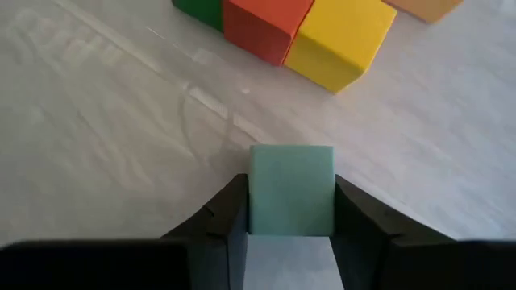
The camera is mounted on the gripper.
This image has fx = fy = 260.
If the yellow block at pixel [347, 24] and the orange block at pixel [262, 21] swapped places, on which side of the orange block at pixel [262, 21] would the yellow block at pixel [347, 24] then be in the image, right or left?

Left

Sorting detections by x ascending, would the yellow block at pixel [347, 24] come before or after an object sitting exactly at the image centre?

After

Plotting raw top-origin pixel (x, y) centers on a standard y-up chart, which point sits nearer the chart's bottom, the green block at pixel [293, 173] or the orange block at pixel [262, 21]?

The orange block

